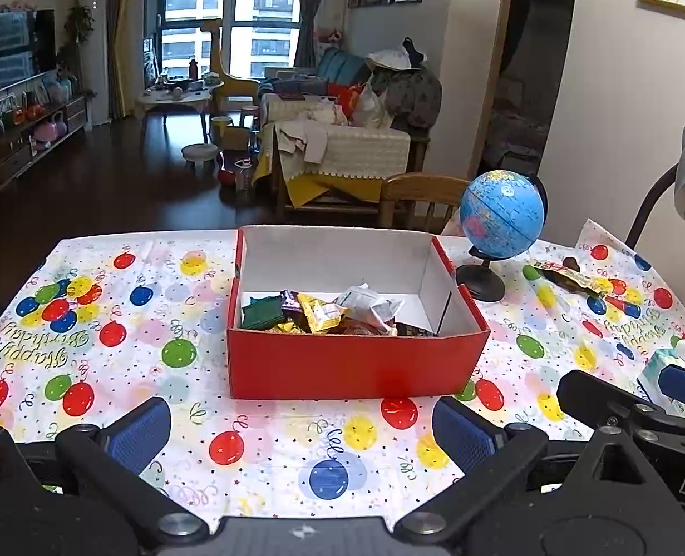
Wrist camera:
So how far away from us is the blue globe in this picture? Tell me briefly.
Close to 57.4 cm.
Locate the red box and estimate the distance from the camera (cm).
column 354, row 360, 42.0 cm
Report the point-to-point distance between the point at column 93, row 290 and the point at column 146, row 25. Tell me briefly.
Estimated: 478.9 cm.
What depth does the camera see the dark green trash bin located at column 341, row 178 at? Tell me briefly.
The camera can't see the dark green trash bin from here.
